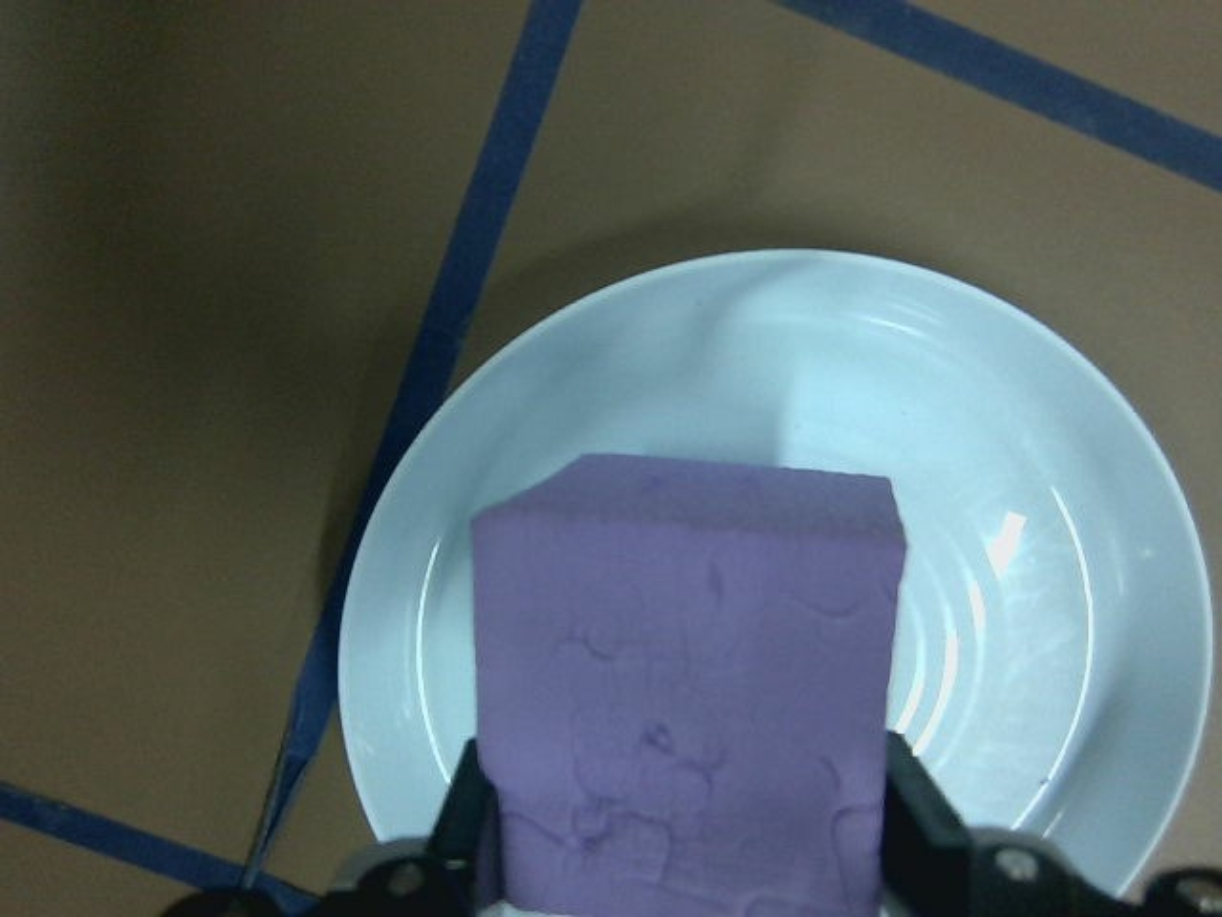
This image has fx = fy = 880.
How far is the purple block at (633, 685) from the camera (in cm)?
12.9
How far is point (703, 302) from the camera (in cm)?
20.1
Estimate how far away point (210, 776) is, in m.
0.232
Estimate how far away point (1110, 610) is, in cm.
21.8
